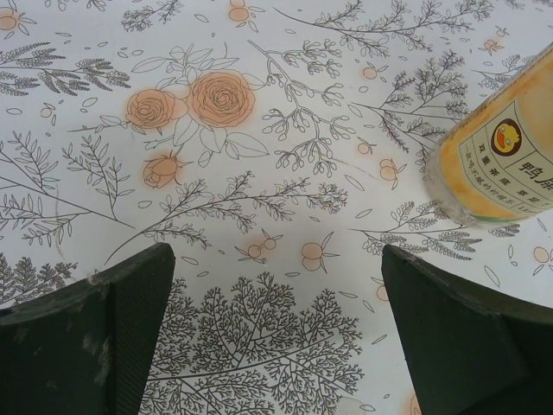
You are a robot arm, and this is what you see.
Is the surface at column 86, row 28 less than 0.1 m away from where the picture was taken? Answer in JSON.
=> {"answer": false}
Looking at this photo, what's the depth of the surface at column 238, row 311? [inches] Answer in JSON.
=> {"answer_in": 6.6}
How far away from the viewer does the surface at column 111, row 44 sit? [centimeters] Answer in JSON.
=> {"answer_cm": 20.5}
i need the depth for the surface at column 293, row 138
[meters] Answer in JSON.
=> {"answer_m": 0.199}
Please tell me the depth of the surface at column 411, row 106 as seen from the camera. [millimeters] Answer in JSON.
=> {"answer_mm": 214}
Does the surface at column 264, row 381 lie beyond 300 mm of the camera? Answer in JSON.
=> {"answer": false}
